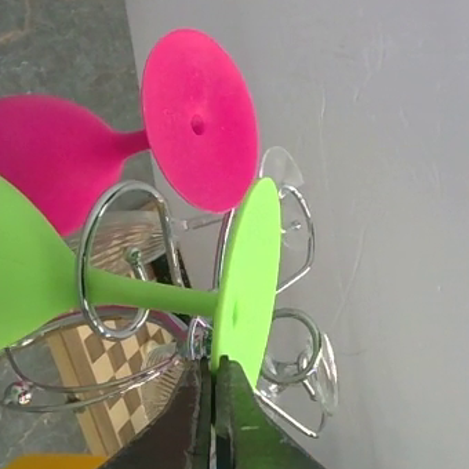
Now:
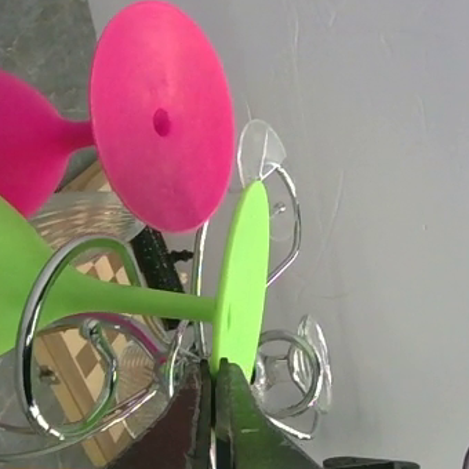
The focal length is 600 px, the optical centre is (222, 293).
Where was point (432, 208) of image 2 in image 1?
[447, 270]
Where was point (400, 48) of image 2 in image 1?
[417, 122]
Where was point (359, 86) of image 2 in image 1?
[379, 155]
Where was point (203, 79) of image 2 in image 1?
[233, 96]
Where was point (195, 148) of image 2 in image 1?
[223, 148]
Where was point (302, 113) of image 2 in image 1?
[326, 178]
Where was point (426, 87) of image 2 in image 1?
[442, 157]
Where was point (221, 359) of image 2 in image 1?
on the gripper
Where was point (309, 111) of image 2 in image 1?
[333, 176]
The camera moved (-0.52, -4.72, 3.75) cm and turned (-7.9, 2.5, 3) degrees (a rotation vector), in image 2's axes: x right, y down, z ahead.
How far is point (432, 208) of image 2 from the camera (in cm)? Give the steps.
Same point in image 1: (447, 270)
Lens distortion: small
Corrected for the turn = (447, 270) rotated by (7.9, -2.5, -3) degrees = (417, 176)
Shift in y = 176 − 208 = -32 px
Pixels from centre = 176 − 293 = -117 px
Depth = (focal length × move down − pixels from centre × move ahead) ÷ shift = (600 × (-4.72) − (-117) × 3.75) ÷ (-32) = (-2832 − (-438.75)) ÷ (-32) = -2393.25 ÷ (-32) = 74.8 cm
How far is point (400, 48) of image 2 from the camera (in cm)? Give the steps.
Same point in image 1: (417, 122)
Lens distortion: small
Corrected for the turn = (417, 122) rotated by (7.9, -2.5, -3) degrees = (386, 21)
Shift in y = 21 − 48 = -27 px
Pixels from centre = 21 − 293 = -272 px
Depth = (focal length × move down − pixels from centre × move ahead) ÷ shift = (600 × (-4.72) − (-272) × 3.75) ÷ (-27) = (-2832 − (-1020)) ÷ (-27) = -1812 ÷ (-27) = 67.1 cm
